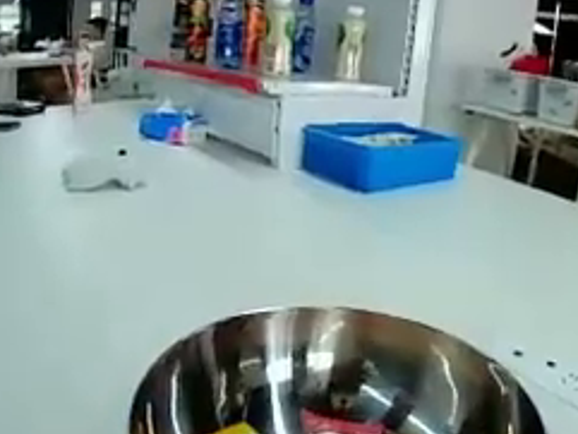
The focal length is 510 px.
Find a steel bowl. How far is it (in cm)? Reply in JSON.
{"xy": [399, 372], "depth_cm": 29.6}
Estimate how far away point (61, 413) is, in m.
0.292
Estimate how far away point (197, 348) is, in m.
0.266
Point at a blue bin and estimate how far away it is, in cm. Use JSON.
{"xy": [334, 154], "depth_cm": 91.9}
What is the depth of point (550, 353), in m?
0.447
